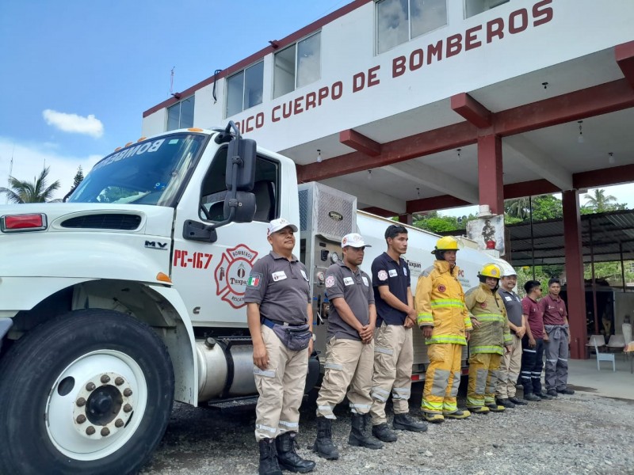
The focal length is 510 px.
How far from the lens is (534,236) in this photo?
17531 millimetres

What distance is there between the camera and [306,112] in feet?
41.7

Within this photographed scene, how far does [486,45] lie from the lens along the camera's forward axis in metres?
9.66

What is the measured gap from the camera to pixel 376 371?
480 centimetres

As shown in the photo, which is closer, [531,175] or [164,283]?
[164,283]

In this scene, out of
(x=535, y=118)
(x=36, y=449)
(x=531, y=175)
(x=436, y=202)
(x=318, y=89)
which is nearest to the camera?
(x=36, y=449)

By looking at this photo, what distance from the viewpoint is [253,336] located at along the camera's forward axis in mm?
3596

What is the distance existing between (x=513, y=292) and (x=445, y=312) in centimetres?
254

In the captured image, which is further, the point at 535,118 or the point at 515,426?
the point at 535,118

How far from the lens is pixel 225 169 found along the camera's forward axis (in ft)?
13.3

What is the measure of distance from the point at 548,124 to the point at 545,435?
6831mm

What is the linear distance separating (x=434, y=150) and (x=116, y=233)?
30.4 ft

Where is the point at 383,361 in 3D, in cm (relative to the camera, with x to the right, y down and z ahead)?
(62, 116, 478)

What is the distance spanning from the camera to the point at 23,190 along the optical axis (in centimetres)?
2762

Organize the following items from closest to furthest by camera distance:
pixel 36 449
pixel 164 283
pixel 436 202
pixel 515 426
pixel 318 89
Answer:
pixel 36 449 < pixel 164 283 < pixel 515 426 < pixel 318 89 < pixel 436 202

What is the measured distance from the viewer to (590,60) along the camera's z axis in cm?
860

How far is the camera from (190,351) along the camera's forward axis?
360cm

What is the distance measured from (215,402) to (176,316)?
2.84ft

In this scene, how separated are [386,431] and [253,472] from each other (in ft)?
4.81

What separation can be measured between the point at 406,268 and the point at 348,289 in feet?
3.52

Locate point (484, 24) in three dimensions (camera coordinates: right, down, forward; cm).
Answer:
(318, -404, 973)

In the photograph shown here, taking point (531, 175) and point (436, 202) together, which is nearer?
point (531, 175)

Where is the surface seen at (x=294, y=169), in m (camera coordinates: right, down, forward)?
(-0.21, -0.64, 4.78)
